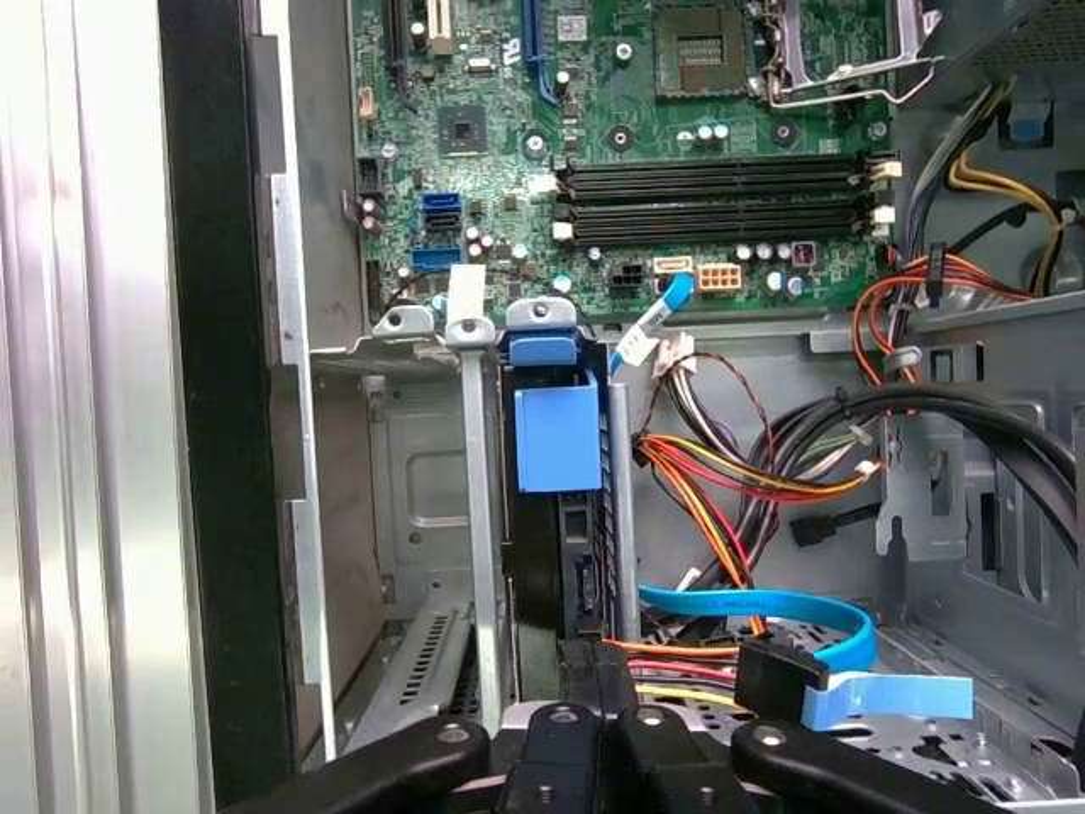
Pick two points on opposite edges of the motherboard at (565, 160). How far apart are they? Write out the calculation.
Real size ~ 22.8 cm
Edges: (358, 160), (873, 160)
Size in pixels = 873 - 358 = 515 px
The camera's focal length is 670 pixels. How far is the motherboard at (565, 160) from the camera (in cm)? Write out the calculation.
Depth = focal length * real size / size in pixels = 670 * 22.8 / 515 = 29.7 cm
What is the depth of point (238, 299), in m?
0.152
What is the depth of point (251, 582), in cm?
15.4
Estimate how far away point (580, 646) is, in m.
0.156
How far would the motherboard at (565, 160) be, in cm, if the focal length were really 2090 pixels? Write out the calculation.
Depth = focal length * real size / size in pixels = 2090 * 22.8 / 515 = 92.5 cm
